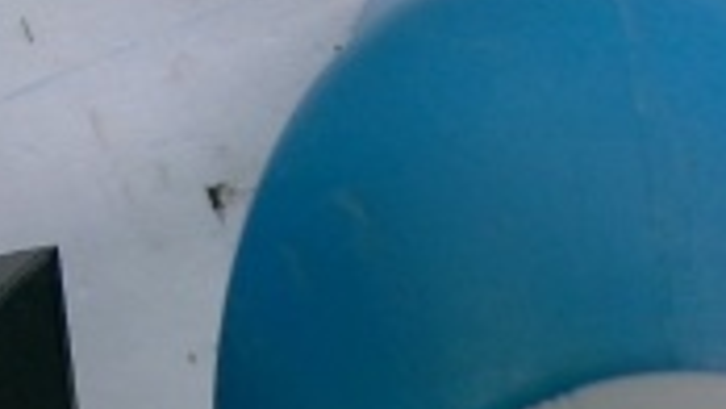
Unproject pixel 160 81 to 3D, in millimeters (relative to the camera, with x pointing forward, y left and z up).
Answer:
(216, 47, 28)

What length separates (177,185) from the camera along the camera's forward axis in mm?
221

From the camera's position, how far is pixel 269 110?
0.216 meters

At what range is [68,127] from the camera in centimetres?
21.9

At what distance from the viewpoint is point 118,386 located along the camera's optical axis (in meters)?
0.234

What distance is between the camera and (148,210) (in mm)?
223

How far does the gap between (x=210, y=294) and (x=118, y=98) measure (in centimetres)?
5.2

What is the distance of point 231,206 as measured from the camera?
222 mm

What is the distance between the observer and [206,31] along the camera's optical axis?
213mm

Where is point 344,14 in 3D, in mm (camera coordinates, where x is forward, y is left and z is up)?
(211, 4, 43)

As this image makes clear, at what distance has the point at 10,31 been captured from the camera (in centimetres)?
21.4
